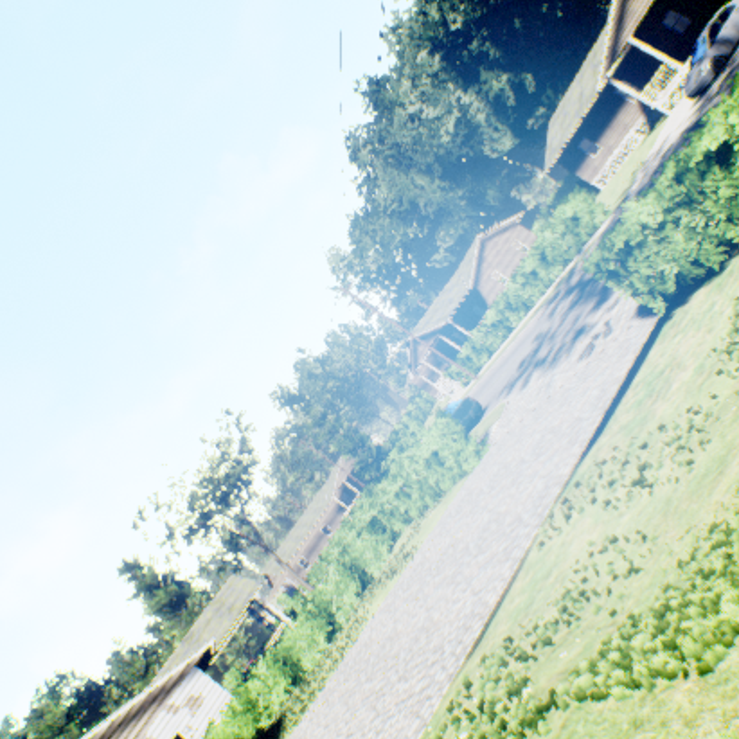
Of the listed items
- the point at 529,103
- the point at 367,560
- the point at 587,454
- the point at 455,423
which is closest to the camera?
the point at 587,454

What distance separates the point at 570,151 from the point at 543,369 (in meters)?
31.1

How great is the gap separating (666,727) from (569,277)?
27498 mm

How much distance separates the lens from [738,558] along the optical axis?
423cm

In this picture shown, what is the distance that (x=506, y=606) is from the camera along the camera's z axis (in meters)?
8.02

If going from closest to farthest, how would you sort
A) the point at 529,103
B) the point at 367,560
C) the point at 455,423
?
the point at 455,423 < the point at 367,560 < the point at 529,103

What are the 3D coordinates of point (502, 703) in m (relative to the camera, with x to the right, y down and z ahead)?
(1.15, 2.86, 5.20)

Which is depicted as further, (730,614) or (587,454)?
(587,454)

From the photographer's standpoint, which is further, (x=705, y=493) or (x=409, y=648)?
(x=409, y=648)

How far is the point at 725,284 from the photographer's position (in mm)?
9418

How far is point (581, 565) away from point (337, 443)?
58.3 meters

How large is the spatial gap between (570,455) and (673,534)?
4.69 meters

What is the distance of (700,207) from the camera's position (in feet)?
31.0

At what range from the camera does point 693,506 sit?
5.39 meters

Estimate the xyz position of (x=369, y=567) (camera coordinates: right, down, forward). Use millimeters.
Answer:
(26, 8832, 26790)

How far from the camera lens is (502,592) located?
8.61m

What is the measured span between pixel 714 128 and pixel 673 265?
104 inches

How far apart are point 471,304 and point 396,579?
39238 millimetres

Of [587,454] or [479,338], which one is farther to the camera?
[479,338]

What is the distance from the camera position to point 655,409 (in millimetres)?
8390

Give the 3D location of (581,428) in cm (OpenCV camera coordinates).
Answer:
(387, 104, 1060)

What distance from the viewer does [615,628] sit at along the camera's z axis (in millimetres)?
4956

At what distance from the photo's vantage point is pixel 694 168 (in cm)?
888
